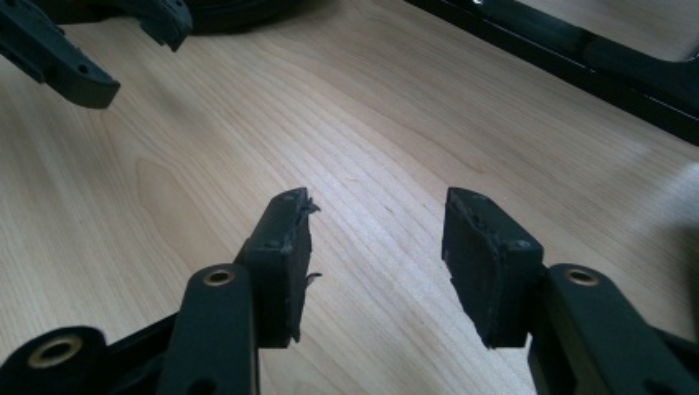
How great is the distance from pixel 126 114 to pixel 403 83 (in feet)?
0.59

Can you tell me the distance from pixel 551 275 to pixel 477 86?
0.16 meters

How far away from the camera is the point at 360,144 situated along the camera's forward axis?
19.7 centimetres

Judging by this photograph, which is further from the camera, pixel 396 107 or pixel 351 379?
pixel 396 107

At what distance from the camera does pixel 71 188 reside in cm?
20.7

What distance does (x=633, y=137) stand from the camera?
0.585ft

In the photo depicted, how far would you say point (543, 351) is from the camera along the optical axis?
0.07m

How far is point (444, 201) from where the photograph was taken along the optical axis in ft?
0.57

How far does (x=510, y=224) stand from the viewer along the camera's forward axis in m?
0.08

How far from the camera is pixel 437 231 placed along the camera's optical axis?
167mm

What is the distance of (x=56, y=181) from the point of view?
0.21 m

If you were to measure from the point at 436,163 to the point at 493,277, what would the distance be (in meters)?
0.12

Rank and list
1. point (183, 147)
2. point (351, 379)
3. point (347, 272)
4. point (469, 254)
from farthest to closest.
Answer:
point (183, 147) > point (347, 272) > point (351, 379) > point (469, 254)

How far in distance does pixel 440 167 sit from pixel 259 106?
11.6cm

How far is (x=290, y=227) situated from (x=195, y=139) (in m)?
0.16

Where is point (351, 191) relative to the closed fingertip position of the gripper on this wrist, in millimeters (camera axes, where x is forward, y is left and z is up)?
(71, 7, 12)

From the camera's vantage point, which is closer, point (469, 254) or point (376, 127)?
point (469, 254)

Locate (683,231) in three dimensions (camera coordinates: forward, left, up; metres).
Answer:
(0.153, -0.145, -0.014)

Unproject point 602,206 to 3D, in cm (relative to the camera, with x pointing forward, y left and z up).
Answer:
(16.3, -11.7, -0.4)

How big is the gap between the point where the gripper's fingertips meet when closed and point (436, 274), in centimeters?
6.0

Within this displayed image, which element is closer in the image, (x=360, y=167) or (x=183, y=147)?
(x=360, y=167)

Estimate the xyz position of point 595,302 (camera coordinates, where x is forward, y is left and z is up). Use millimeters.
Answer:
(62, -43, -18)

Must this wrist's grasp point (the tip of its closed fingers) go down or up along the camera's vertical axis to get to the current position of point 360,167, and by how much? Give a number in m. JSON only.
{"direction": "up", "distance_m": 0.025}

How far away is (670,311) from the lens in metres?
0.14

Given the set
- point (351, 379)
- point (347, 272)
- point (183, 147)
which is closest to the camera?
point (351, 379)

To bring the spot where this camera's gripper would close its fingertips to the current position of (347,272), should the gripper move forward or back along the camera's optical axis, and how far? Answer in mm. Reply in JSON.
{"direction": "forward", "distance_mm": 51}

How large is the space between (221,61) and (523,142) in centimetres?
20.0
